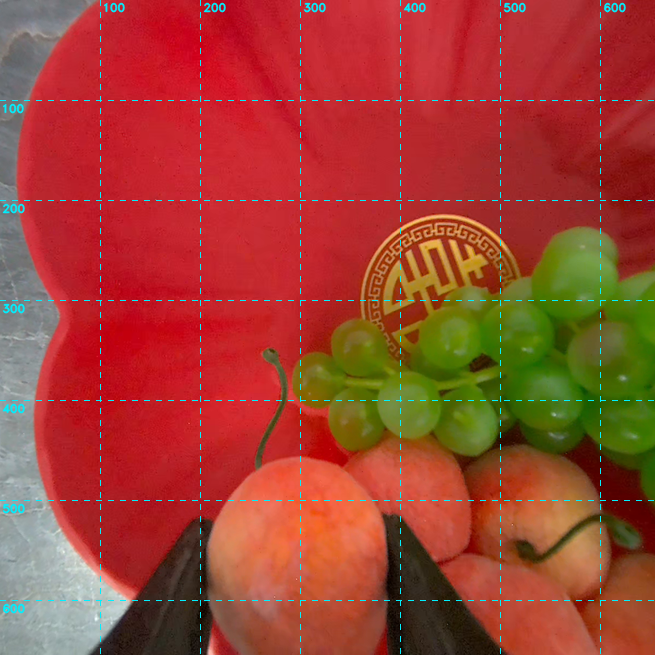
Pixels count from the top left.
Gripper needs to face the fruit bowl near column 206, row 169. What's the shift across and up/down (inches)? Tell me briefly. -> Shift it 1.1 in left and 3.0 in up.
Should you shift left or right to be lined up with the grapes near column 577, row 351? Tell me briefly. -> That's right.
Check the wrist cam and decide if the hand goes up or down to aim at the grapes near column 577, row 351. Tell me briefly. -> Camera frame says up.
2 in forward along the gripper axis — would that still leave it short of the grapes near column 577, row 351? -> No
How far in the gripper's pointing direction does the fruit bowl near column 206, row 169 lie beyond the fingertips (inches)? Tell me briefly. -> 2.7 in in the pointing direction.
